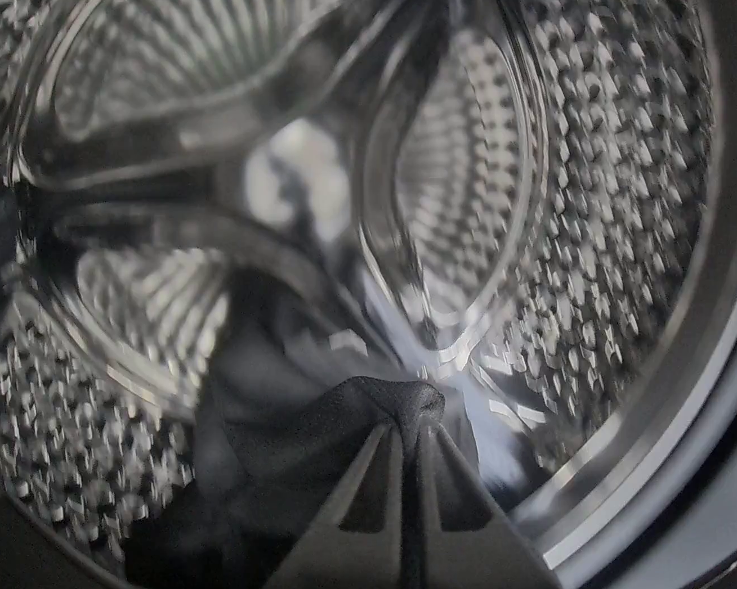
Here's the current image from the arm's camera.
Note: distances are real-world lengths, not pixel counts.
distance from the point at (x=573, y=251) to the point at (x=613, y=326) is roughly 8.3 cm
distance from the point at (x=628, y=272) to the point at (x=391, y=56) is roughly 26.1 cm
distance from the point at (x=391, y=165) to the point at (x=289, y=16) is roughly 13.7 cm
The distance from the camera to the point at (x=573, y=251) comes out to 24.2 cm.
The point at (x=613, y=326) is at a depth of 19.9 cm.
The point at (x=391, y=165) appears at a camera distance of 21.4 cm.
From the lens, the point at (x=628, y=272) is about 18.9 cm away.
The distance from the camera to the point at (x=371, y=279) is 24.7 cm.
